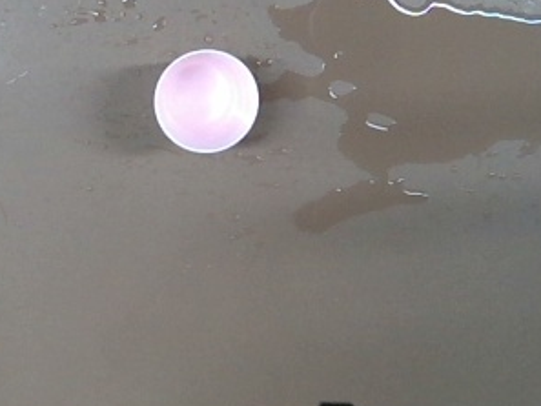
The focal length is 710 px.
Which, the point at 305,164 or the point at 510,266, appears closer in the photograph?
the point at 305,164

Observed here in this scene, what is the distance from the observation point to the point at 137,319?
63.5cm

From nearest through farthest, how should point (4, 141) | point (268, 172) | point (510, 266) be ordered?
1. point (4, 141)
2. point (268, 172)
3. point (510, 266)

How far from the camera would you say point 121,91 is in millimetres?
586

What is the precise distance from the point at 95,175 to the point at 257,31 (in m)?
0.18

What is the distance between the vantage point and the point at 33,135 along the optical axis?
1.907 ft

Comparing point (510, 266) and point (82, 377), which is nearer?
point (82, 377)

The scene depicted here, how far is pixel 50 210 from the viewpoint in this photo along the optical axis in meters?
0.60

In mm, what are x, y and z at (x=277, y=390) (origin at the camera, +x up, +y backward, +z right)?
(-174, -673, 4)

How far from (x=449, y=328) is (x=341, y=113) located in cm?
22.6

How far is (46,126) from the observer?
0.58m

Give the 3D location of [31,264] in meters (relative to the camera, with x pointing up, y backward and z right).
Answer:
(-0.056, -0.606, -0.212)

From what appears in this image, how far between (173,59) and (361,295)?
273 mm

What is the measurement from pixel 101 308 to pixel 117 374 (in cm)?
6.6

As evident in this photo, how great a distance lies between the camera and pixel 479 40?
2.064ft

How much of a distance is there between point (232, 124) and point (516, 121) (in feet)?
0.86

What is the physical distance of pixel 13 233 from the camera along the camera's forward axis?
0.60m

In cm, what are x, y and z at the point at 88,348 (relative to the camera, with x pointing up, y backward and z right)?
(-13.3, -63.3, -16.7)

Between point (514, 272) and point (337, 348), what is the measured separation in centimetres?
17.4

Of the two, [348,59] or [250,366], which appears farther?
[250,366]

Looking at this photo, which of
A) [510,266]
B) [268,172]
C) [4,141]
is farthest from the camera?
[510,266]

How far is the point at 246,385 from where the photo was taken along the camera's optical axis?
0.67m

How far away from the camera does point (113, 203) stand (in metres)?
0.61
